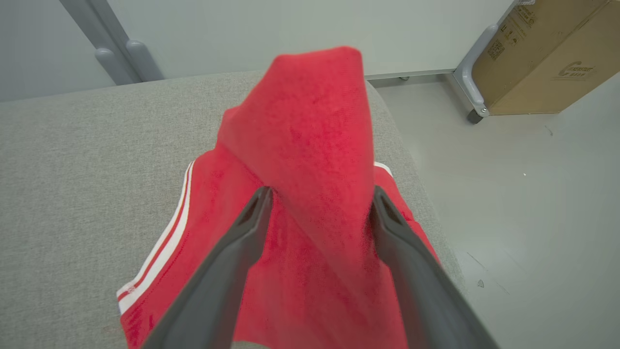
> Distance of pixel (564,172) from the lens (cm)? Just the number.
71.8
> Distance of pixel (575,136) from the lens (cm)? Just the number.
78.4
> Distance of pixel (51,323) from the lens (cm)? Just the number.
17.2
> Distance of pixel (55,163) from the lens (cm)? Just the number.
22.8
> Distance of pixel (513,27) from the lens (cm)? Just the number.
65.6
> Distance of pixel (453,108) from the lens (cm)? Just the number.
81.2
